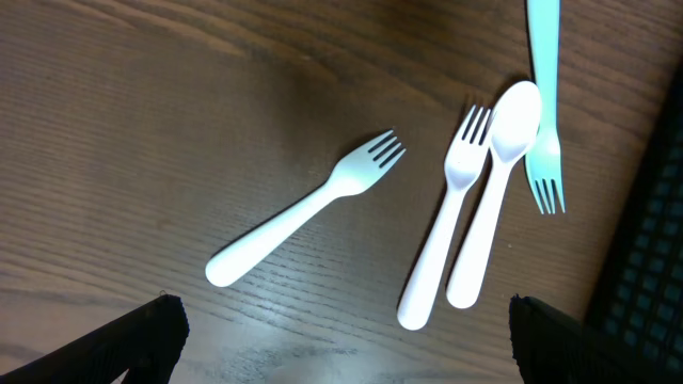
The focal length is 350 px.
In the end effector's frame, the spoon @ [515, 113]'s up/down displacement from the approach line is 0.02 metres up.
To be in line with the white plastic fork @ [465, 156], the fingertips should slide 0.08 metres to the right.
The gripper's remaining advance to be level with the teal plastic fork @ [544, 156] is 0.15 metres.
The forward distance from the fingertips along the tool axis to the spoon @ [515, 113] is 0.16 metres.
Horizontally, the spoon @ [515, 113] is offset from the gripper to the right.
